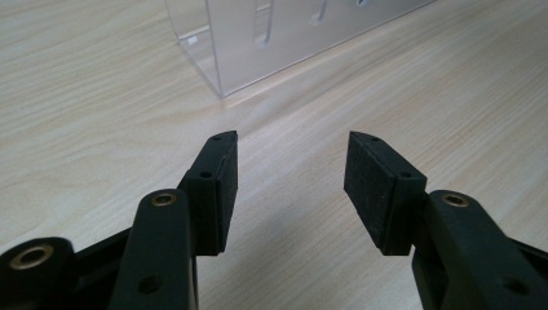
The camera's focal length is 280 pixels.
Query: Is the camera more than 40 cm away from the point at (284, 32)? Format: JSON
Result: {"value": false}
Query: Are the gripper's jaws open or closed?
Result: The gripper's jaws are open.
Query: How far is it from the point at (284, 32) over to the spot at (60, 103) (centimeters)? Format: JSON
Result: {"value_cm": 14.2}
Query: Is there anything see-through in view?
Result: Yes, there is a clear plastic object at the top of the photo.
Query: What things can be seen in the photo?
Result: A pair of black gripper fingers, a clear plastic object with slots and a light wood-grain surface are in view.
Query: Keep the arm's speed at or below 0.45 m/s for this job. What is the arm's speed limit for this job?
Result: The arm's speed limit is 0.45 m/s.
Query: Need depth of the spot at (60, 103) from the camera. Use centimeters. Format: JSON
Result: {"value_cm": 16.9}
